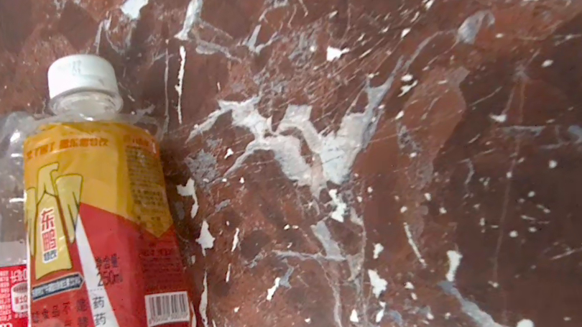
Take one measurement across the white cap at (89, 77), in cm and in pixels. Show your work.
Physical size ≈ 3.0 cm
Endpoints: (47, 74), (116, 80)
Size in the image = sqrt((116 - 47)^2 + (80 - 74)^2) = 69 px
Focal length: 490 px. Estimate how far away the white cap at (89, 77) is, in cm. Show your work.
Distance = focal length * physical size / size in the image = 490 * 3.0 / 69 = 21.3 cm
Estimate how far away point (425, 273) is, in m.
0.18
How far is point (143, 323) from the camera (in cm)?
18.6
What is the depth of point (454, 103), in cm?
17.4
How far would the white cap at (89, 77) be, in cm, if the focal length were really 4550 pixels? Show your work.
Distance = focal length * physical size / size in the image = 4550 * 3.0 / 69 = 197.8 cm
